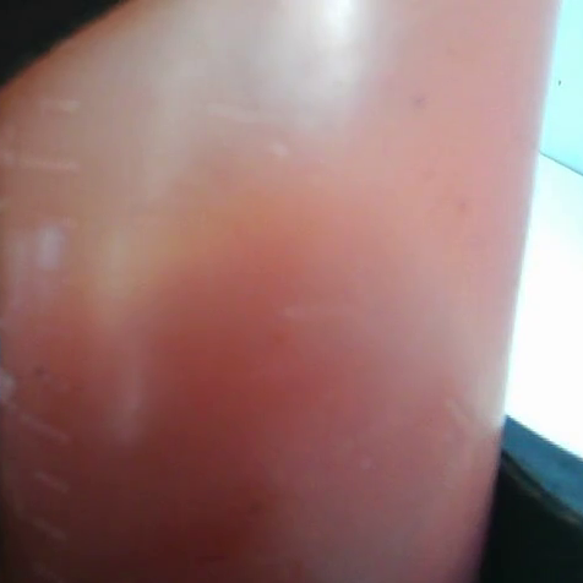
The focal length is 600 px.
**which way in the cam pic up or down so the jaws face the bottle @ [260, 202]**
up

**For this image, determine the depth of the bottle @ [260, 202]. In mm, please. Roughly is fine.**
66 mm

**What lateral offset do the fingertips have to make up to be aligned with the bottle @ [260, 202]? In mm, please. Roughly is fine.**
right: 2 mm

